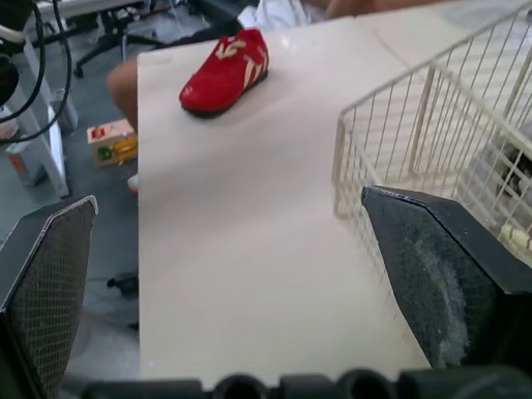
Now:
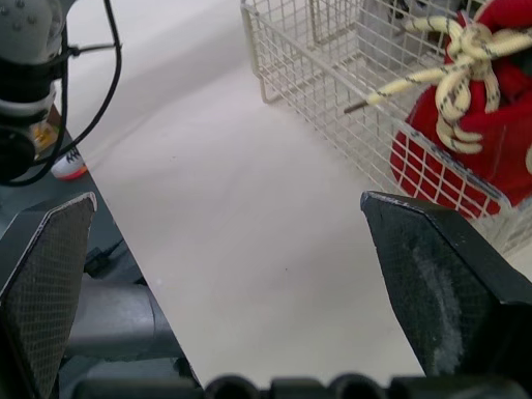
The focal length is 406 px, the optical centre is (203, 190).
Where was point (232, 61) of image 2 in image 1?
[318, 157]
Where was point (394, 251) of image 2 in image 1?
on the gripper
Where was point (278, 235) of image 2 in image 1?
[289, 368]
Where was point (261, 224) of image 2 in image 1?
[276, 346]
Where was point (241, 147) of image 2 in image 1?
[291, 252]
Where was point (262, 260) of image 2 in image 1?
hidden
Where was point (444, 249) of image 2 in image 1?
on the gripper
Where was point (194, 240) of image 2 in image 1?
[202, 331]
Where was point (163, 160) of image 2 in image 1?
[210, 232]
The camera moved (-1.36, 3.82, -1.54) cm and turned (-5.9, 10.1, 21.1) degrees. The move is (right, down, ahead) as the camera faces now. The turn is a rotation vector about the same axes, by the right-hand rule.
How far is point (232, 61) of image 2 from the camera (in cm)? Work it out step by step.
Match in image 1: (318, 157)
Lens distortion: small
Without the rotation = (318, 157) rotated by (5.9, -10.1, -21.1) degrees = (220, 91)
Disparity in y = 91 - 61 = 30 px
Pixels from centre = 91 - 190 = -99 px
Depth = (focal length * move down - pixels from centre * move ahead) / disparity = (406 * 3.82 - (-99) * (-1.54)) / 30 = (1550.92 - 152.46) / 30 = 1398.46 / 30 = 46.6 cm
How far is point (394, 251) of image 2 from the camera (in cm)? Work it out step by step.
Match in image 1: it moves with the camera, so can't triangulate
Estimated depth: about 8.7 cm
